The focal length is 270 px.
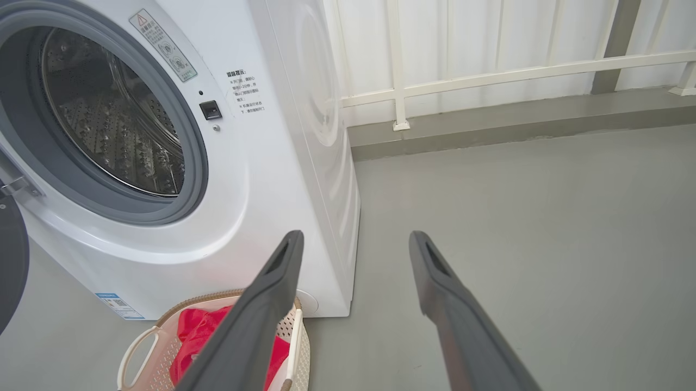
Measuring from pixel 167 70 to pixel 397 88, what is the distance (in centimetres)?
91.7

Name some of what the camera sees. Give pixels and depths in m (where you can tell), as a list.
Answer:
- cream basket (136, 347)
- white washing machine (261, 179): 0.370 m
- white railing (491, 80): 1.048 m

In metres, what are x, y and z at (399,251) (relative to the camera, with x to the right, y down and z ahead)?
(0.143, 0.152, 0.703)

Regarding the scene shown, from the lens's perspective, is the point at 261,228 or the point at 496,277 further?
the point at 496,277

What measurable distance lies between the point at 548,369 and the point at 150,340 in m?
0.778

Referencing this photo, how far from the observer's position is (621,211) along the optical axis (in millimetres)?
646

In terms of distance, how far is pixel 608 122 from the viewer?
0.931 meters

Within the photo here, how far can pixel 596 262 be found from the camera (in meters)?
0.551

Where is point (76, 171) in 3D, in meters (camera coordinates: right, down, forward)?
(-0.486, -0.043, 0.459)

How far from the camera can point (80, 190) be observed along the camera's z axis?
0.447 m

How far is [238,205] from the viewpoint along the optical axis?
0.416 metres

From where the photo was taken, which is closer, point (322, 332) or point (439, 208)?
point (322, 332)

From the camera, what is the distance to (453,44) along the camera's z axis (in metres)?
1.023

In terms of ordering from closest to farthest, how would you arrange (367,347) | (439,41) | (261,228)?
(261,228) → (367,347) → (439,41)

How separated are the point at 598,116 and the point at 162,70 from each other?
1312 mm

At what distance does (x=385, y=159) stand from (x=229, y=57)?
0.907m

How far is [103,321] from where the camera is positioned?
704 millimetres

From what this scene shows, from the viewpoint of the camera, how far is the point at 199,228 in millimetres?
467
